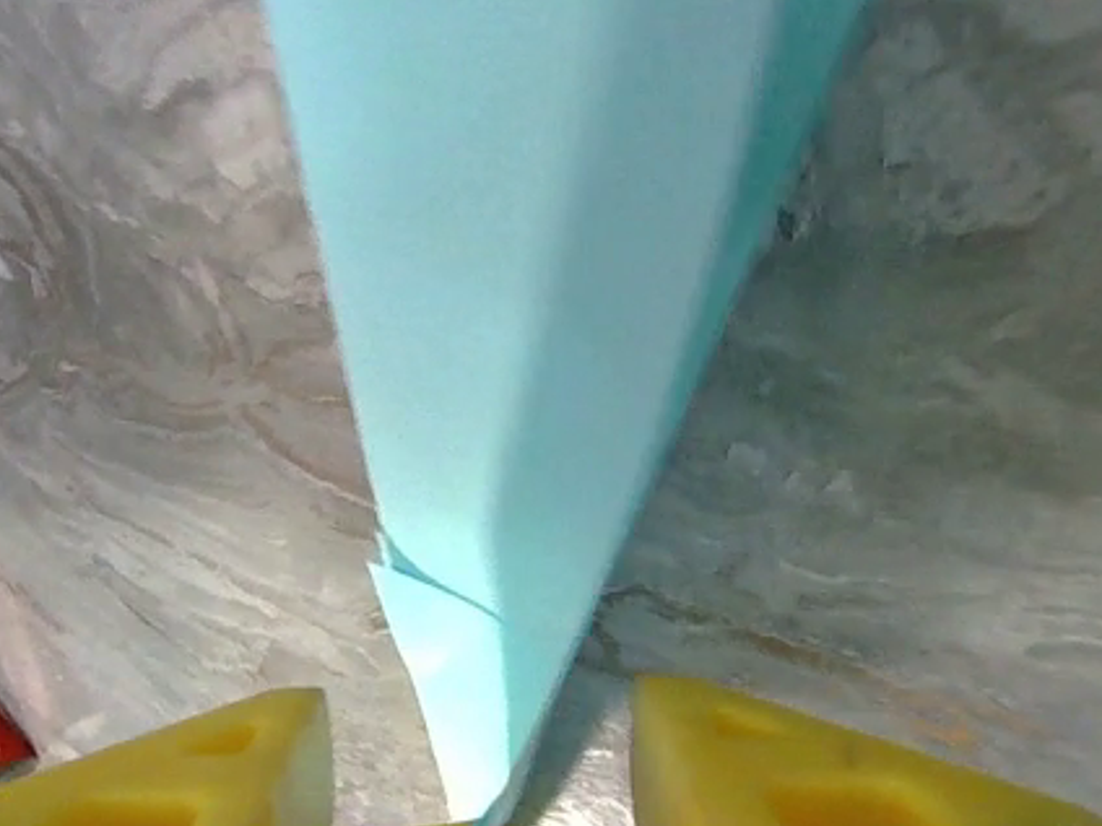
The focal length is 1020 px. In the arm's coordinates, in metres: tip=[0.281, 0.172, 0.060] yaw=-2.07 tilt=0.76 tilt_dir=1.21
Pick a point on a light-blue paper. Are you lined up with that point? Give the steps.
Light-blue paper: pixel (552, 125)
Spot straight below the gripper: (747, 487)
Error right in the image ≈ -0.029 m
Error up in the image ≈ 0.040 m
Image right, in the arm's axes = (cos(yaw), sin(yaw)) = (cos(-2.07), sin(-2.07)) = (-0.479, -0.878)
Image up, in the arm's axes = (-sin(yaw), cos(yaw)) = (0.878, -0.479)
Move = error right × image right + error up × image up = -0.029 × (-0.479, -0.878) + 0.040 × (0.878, -0.479) = (0.049, 0.006) m
New position = tip + move = (0.281, 0.172) + (0.049, 0.006) = (0.330, 0.178) m
Distance to move = √(0.049² + 0.006²) = 0.049 m
Lined up (within 0.02 m)? 0.049 ≥ 0.02, so no
